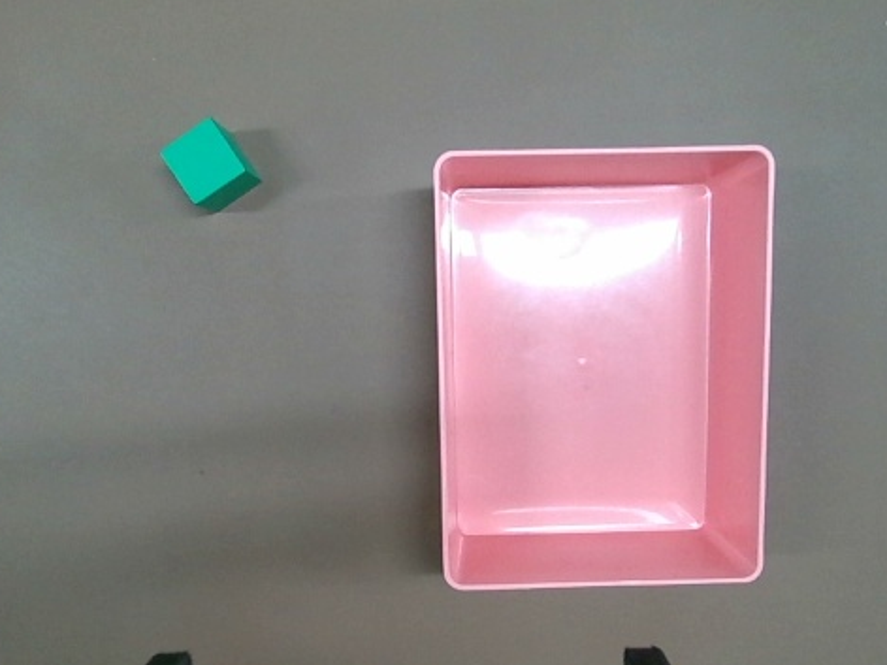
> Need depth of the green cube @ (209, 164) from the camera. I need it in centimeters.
The camera is 55.9 cm from the green cube @ (209, 164).
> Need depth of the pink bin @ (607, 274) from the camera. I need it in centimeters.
The camera is 61.8 cm from the pink bin @ (607, 274).
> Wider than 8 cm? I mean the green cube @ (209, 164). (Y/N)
N
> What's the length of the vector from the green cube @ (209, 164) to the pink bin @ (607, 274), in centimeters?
They're about 33.2 cm apart.
